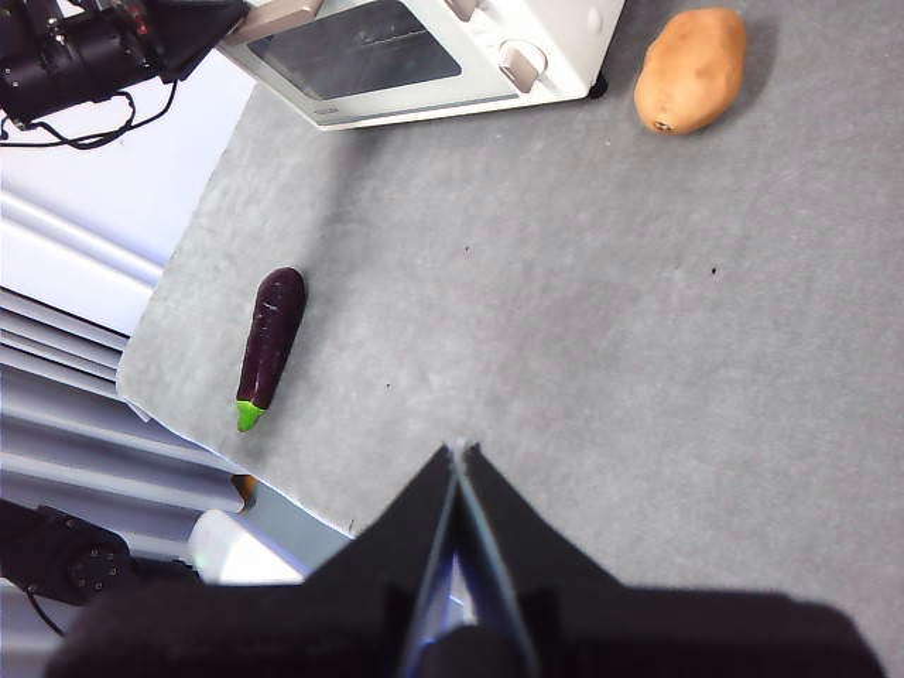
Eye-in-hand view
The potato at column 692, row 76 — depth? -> Roughly 41.2 cm.
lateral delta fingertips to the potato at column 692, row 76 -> Should be 14.9 cm right.
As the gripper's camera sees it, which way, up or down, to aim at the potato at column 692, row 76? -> Up, toward the potato at column 692, row 76.
